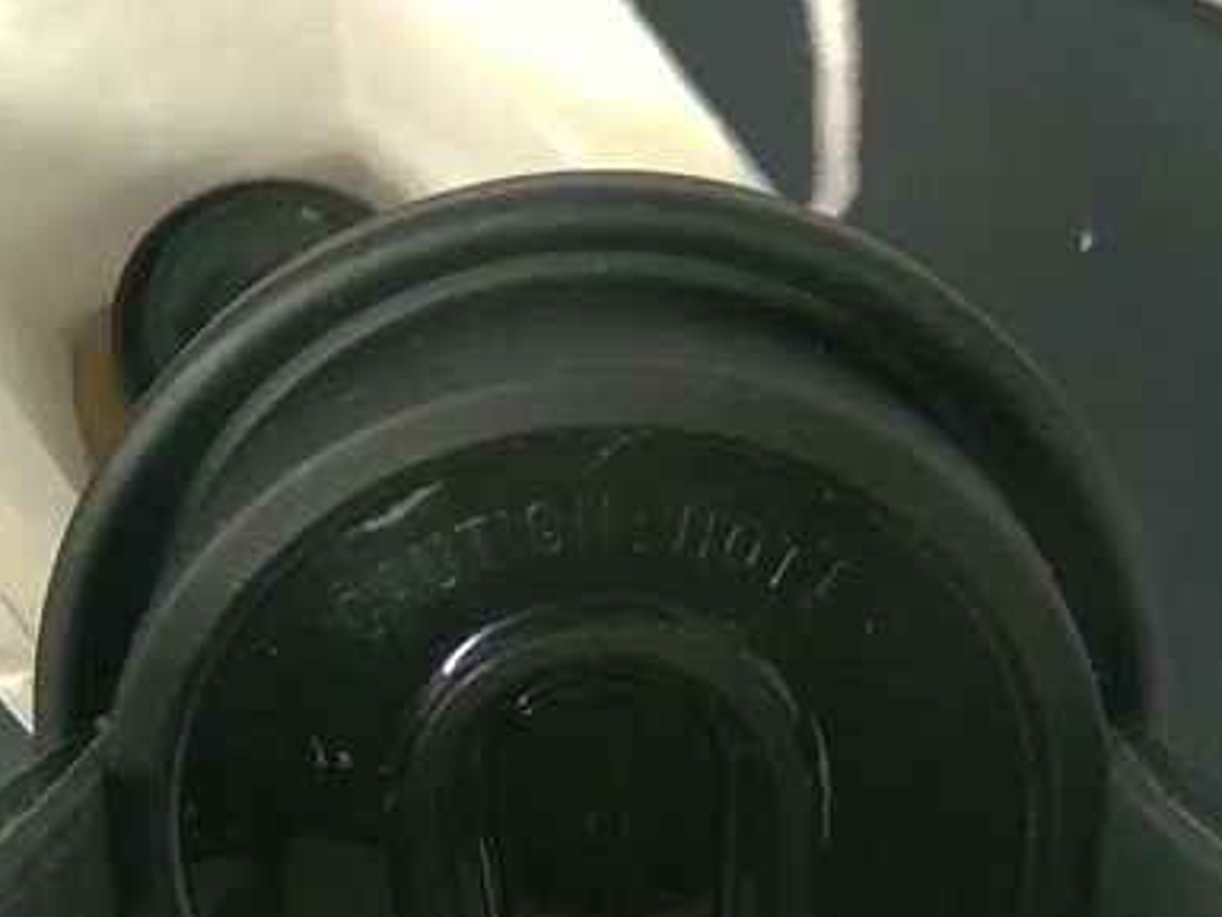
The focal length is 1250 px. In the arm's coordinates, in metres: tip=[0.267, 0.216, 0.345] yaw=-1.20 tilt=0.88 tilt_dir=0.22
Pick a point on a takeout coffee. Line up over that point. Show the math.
Takeout coffee: at (599, 705)
Going straight down, the gripper lands at: (605, 791)
Error right in the image ≈ -0.002 m
Error up in the image ≈ 0.005 m
Image right, in the arm's axes = (cos(yaw), sin(yaw)) = (cos(-1.20), sin(-1.20)) = (0.362, -0.932)
Image up, in the arm's axes = (-sin(yaw), cos(yaw)) = (0.932, 0.362)
Move = error right × image right + error up × image up = -0.002 × (0.362, -0.932) + 0.005 × (0.932, 0.362) = (0.004, 0.004) m
Goal = tip + move = (0.267, 0.216) + (0.004, 0.004) = (0.271, 0.220) m
Length of the move = √(0.004² + 0.004²) = 0.006 m
Lined up before moving (within 0.02 m)? 0.006 < 0.02, so yes
